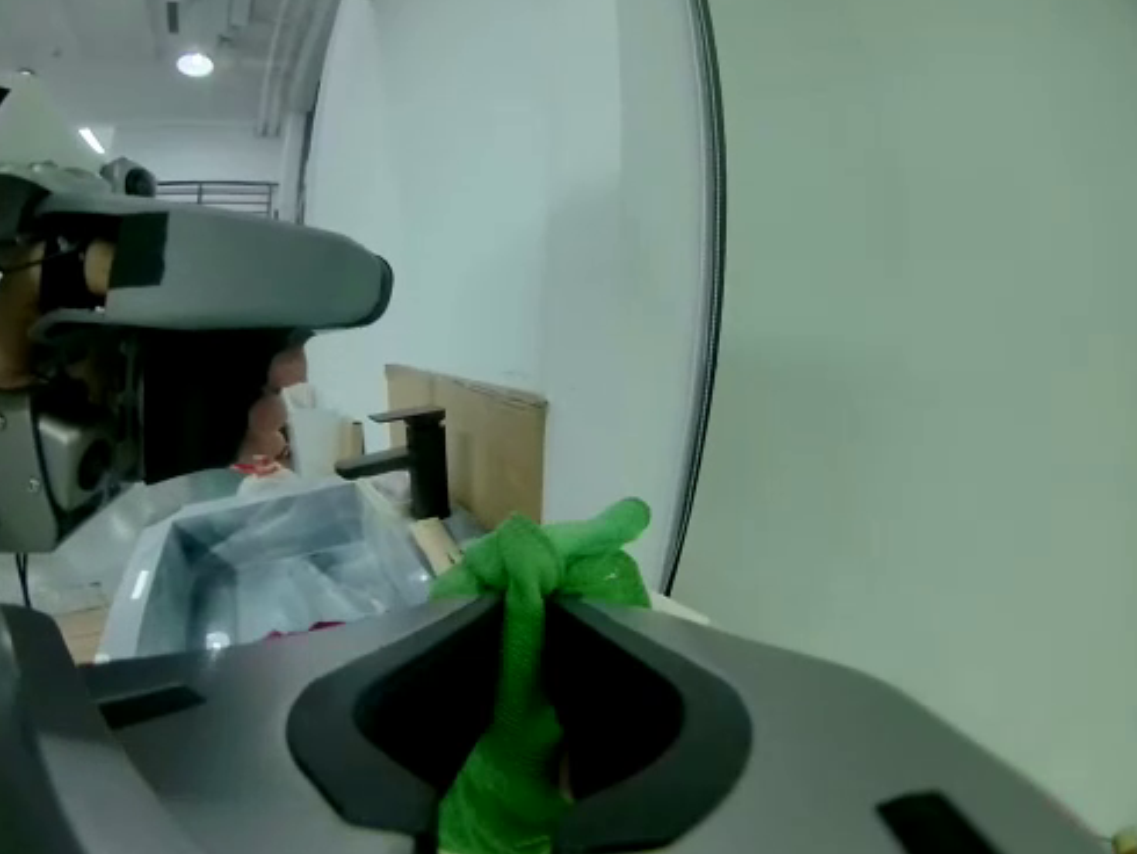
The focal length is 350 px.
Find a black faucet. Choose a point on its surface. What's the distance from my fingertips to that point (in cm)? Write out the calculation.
Where the fingertips would meet: at (511, 580), depth ~ 10.7 cm
Black faucet: at (425, 460), depth ~ 48.7 cm
Ahead = object depth - fingertip depth = 48.7 - 10.7 = 38.0 cm
Right of the fingertips ~ -14.7 cm
Down from the fingertips ~ 1.1 cm
Total distance = sqrt(ahead**2 + right**2 + down**2) = sqrt(38.0**2 + (-14.7)**2 + 1.1**2) = 40.8 cm
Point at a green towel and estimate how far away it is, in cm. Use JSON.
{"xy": [513, 562], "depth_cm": 10.1}
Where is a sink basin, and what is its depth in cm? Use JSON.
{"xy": [235, 572], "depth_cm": 48.4}
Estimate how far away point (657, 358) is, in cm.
40.5
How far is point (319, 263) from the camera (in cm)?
8.2
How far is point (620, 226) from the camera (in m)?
0.314
